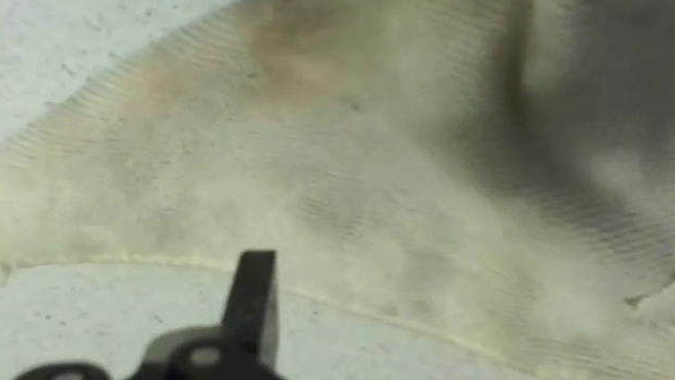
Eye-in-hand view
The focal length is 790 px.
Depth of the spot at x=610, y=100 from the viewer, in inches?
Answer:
7.3 inches
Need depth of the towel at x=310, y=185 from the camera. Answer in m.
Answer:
0.232 meters
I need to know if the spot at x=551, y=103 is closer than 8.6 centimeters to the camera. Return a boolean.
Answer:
false
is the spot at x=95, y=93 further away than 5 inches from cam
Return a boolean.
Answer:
true
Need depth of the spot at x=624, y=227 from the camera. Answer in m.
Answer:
0.219 meters
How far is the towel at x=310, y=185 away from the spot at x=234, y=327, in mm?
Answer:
109 millimeters
